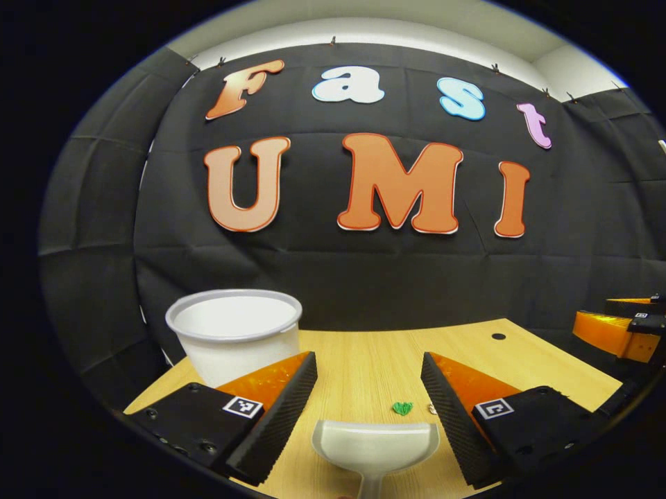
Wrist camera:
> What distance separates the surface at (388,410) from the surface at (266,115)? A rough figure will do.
98 cm
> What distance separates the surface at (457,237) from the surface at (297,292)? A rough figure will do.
53 cm
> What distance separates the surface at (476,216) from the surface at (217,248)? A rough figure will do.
86 cm
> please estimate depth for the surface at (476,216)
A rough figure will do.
59 cm
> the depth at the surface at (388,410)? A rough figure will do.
30 cm
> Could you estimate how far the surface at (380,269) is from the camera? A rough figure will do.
64 cm
